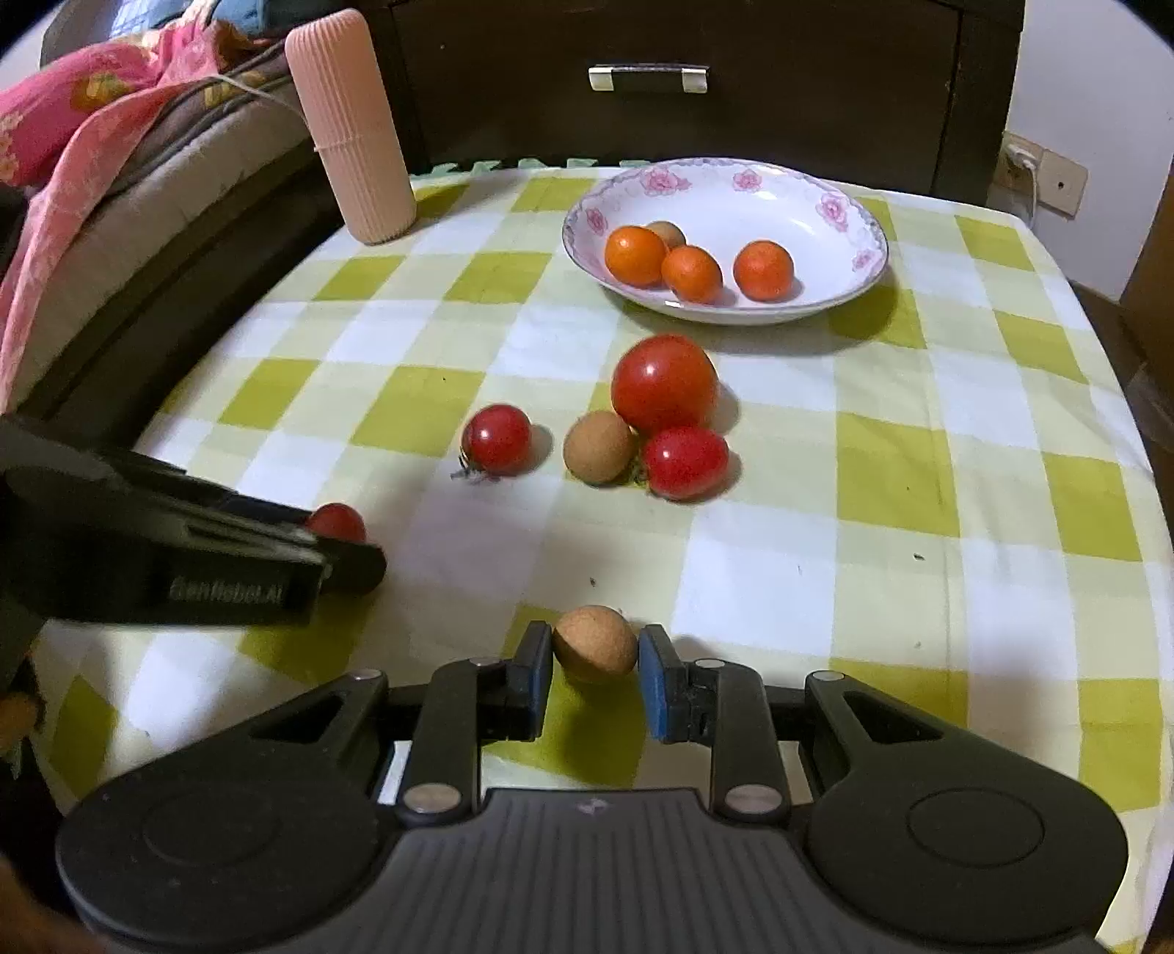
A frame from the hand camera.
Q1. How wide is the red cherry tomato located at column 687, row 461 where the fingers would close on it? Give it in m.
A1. Roughly 0.034 m.

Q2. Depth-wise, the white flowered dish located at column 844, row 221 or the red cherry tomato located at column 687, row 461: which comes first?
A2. The red cherry tomato.

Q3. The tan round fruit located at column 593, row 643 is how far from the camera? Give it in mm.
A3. Roughly 139 mm.

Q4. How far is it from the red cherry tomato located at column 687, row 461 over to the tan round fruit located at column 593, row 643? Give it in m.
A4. Roughly 0.089 m.

